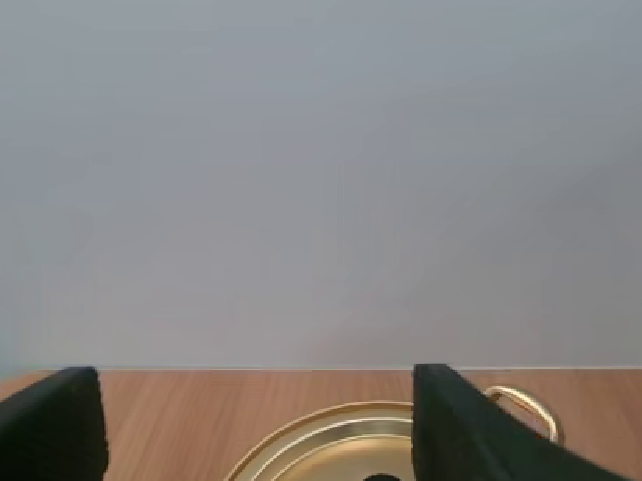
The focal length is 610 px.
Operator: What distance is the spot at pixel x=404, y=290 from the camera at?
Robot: The spot at pixel x=404, y=290 sits about 17.3 in away.
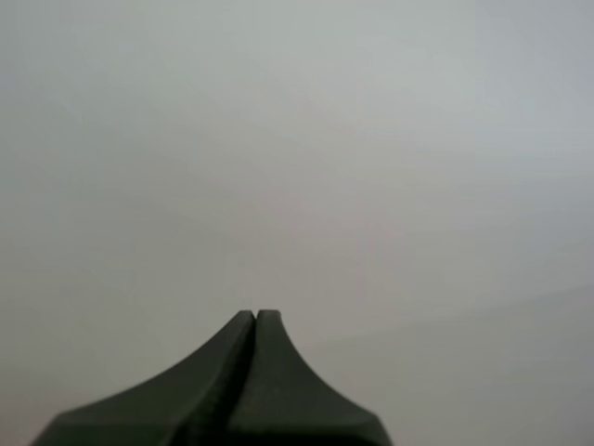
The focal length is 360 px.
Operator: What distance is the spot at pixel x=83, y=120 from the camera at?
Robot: The spot at pixel x=83, y=120 sits about 12.0 in away.
